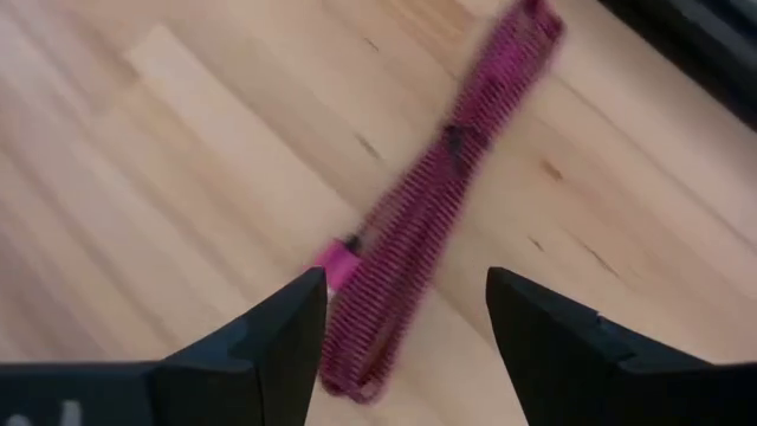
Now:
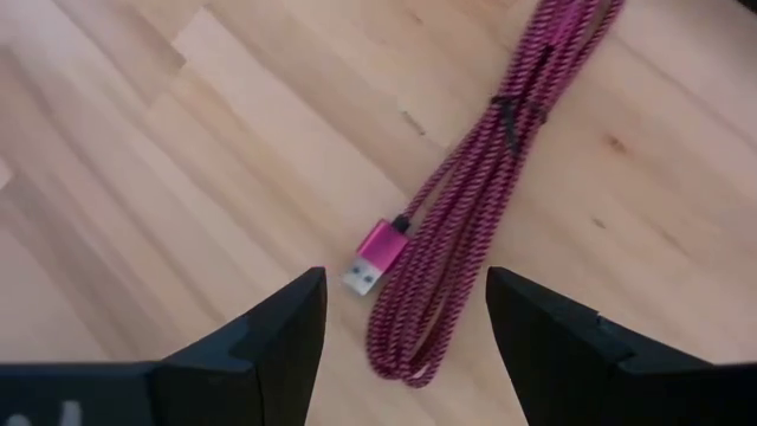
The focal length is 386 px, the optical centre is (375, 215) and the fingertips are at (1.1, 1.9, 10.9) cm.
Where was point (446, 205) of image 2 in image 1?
[398, 225]
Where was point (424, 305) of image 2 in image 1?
[373, 323]
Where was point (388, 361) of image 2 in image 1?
[338, 378]
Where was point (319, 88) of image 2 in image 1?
[276, 108]
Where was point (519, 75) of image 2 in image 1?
[470, 107]
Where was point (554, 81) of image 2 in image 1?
[499, 113]
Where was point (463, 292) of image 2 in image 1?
[410, 310]
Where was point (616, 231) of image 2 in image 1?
[553, 252]
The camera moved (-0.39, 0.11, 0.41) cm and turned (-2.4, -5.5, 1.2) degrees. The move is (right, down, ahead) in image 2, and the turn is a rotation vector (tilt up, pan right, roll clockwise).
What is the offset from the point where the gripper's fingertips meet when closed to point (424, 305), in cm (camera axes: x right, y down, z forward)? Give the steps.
Same point in image 1: (373, 323)
Lens distortion: small
With the camera's turn undone = (373, 323) rotated by (2.4, 5.5, -1.2) degrees = (412, 306)
Parallax in x = 412 - 424 = -12 px
Pixels from centre = 412 - 375 = 37 px
Depth = (focal length · move right - pixels from centre · move ahead) / parallax = (386 · (-0.39) - 37 · 0.41) / (-12) = (-150.54 - 15.17) / (-12) = -165.71 / (-12) = 13.8 cm
Right of the camera = (x - centre x) · depth / focal length = (424 - 375) · 13.8 / 386 = 1.8 cm
Down from the camera = (y - centre y) · depth / focal length = (305 - 215) · 13.8 / 386 = 3.2 cm
Offset = (right, down, depth) - fingertips = (1.8, 3.2, 13.8) - (1.1, 1.9, 10.9) = (0.7, 1.3, 2.9) cm
Would the fingertips close on that exact spot? no
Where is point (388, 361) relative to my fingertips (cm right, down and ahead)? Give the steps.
Same point in image 1: (338, 378)
Lens distortion: small
With the camera's turn undone = (338, 378) rotated by (2.4, 5.5, -1.2) degrees = (379, 359)
Parallax in x = 379 - 388 = -9 px, too small to triangulate
Estimated depth ≈ 14.4 cm
Right of the camera = (x - centre x) · depth / focal length = (388 - 375) · 14.4 / 386 = 0.5 cm
Down from the camera = (y - centre y) · depth / focal length = (361 - 215) · 14.4 / 386 = 5.4 cm
Offset = (right, down, depth) - fingertips = (0.5, 5.4, 14.4) - (1.1, 1.9, 10.9) = (-0.6, 3.5, 3.5) cm
Would the fingertips close on that exact spot? no
